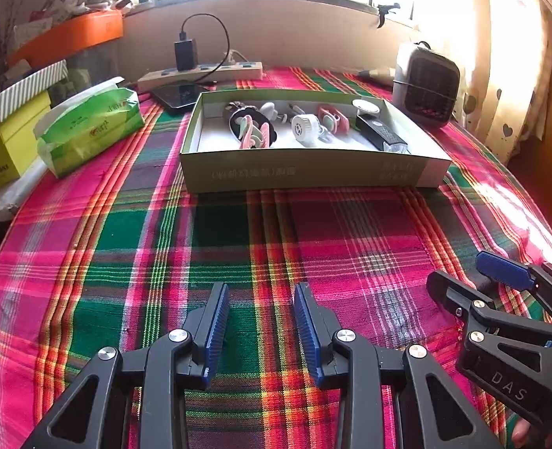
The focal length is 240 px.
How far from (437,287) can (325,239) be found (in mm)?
81

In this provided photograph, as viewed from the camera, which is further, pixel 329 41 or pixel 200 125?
pixel 329 41

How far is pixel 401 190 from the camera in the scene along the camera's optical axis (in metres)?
0.195

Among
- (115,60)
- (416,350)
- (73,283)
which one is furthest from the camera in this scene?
(115,60)

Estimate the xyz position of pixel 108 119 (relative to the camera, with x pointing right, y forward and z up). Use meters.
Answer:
(-0.185, 0.204, 0.119)

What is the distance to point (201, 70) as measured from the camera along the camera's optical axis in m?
0.378

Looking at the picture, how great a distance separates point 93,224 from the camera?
149 millimetres

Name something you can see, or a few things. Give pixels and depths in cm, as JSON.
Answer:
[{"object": "black perforated case", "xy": [381, 134], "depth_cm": 22.1}, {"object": "green tissue pack", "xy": [91, 130], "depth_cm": 19.5}, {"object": "shallow green-and-white cardboard box", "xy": [308, 171], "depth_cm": 17.2}]

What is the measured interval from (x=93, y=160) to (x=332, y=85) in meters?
0.435

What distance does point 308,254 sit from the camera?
14.6 centimetres

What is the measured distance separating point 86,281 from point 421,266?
22.3cm

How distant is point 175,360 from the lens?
64 mm

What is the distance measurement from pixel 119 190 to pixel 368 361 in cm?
21.1

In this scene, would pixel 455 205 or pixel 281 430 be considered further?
pixel 455 205

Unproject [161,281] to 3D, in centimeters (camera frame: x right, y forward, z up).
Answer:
(-6.6, 12.6, -3.3)

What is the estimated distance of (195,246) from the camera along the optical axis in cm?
14.5

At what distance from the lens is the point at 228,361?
101 mm

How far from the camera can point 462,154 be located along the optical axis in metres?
0.279
